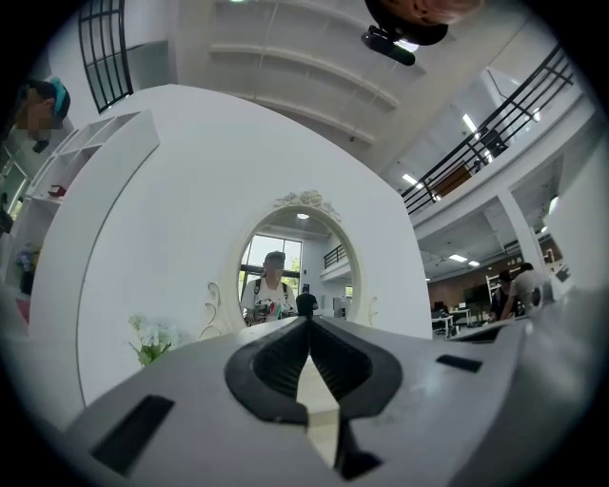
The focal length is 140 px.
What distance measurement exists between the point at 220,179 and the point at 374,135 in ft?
18.298

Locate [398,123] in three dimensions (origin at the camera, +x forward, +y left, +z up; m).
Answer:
(3.124, -2.813, 3.709)

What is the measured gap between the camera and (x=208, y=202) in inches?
19.55

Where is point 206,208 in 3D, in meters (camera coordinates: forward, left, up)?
(0.484, 0.384, 0.139)

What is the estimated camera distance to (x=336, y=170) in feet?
2.951

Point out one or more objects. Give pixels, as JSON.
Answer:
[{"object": "mirror", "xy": [296, 271]}]

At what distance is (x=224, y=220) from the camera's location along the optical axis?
488 mm

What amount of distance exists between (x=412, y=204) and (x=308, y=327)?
4095mm

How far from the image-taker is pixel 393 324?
55.1 centimetres

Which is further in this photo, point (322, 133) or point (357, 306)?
point (322, 133)

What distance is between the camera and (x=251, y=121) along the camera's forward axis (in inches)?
34.00

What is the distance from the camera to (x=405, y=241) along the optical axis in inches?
34.62

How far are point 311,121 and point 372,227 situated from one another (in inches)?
190.24

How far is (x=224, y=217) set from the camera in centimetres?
49.2

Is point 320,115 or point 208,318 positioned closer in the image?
point 208,318

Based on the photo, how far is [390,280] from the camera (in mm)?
648

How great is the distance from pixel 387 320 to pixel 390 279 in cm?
20.3

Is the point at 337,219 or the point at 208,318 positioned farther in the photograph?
the point at 337,219
